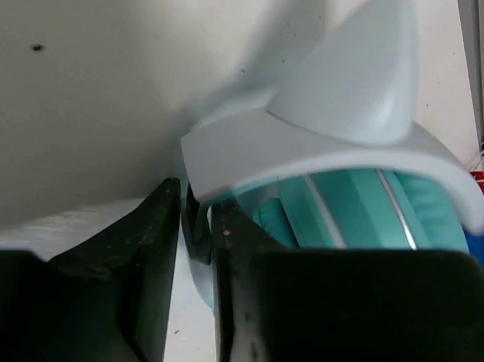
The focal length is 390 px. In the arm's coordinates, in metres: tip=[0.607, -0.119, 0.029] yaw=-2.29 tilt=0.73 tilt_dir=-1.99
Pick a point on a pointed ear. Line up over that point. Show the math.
Pointed ear: at (352, 92)
Where the gripper would land: (183, 178)
Offset right in the image ≈ 0.014 m
Offset up in the image ≈ 0.058 m
Image right, in the arm's axes = (cos(yaw), sin(yaw)) = (cos(-2.29), sin(-2.29)) = (-0.659, -0.752)
Image up, in the arm's axes = (-sin(yaw), cos(yaw)) = (0.752, -0.659)
Move = offset right × image right + offset up × image up = 0.014 × (-0.659, -0.752) + 0.058 × (0.752, -0.659) = (0.034, -0.049) m
Goal = tip + move = (0.607, -0.119) + (0.034, -0.049) = (0.641, -0.168) m
Distance to move = √(0.034² + (-0.049)²) = 0.060 m
Already lined up (within 0.02 m)? 0.060 ≥ 0.02, so no
